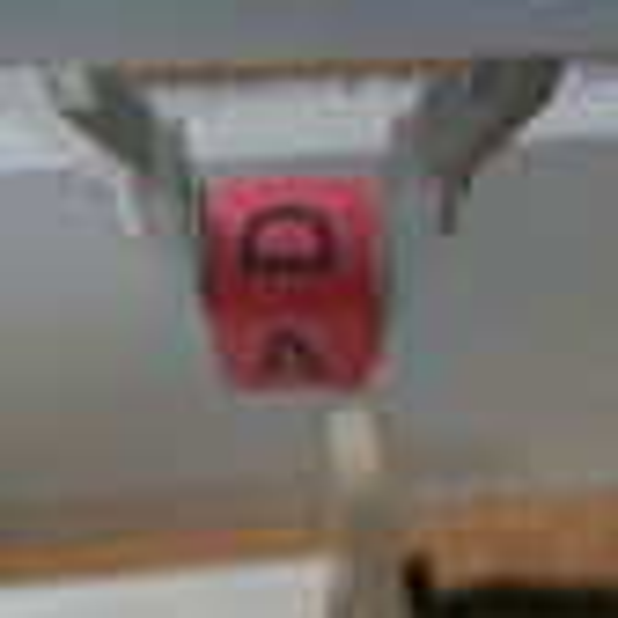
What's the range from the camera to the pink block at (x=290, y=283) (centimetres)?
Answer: Roughly 18.3 cm.
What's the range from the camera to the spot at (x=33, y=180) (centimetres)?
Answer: Roughly 31.9 cm.
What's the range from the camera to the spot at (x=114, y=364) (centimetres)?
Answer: Roughly 38.1 cm.
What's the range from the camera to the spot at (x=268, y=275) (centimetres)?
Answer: Roughly 18.4 cm.
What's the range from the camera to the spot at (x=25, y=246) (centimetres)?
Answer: Roughly 33.6 cm.
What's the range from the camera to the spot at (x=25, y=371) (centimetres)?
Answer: Roughly 37.8 cm.
